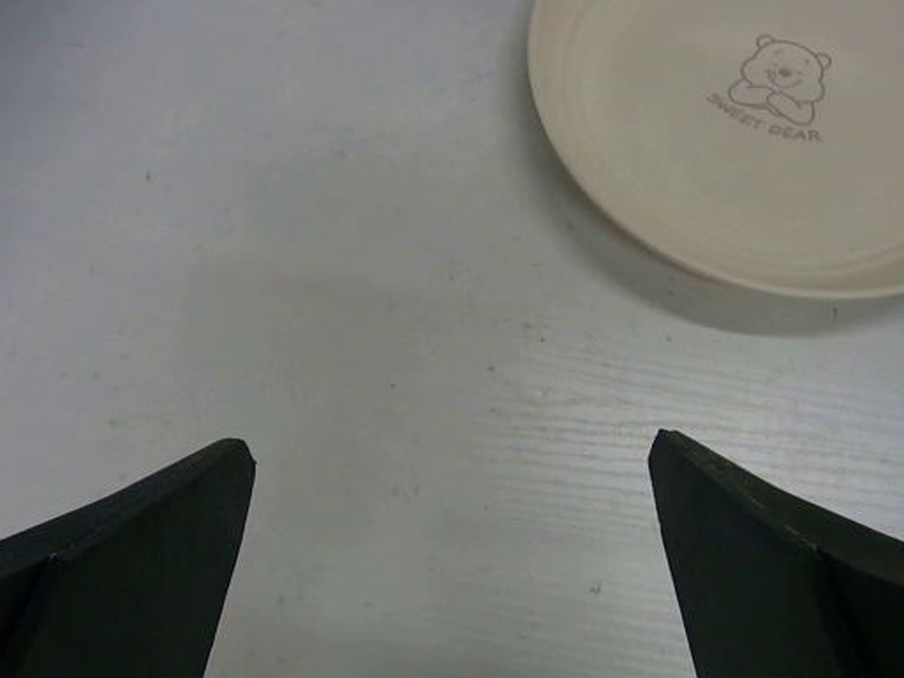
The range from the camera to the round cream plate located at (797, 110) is 27 centimeters.
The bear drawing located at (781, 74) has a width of 3 centimeters.
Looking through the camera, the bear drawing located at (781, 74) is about 28 centimeters away.
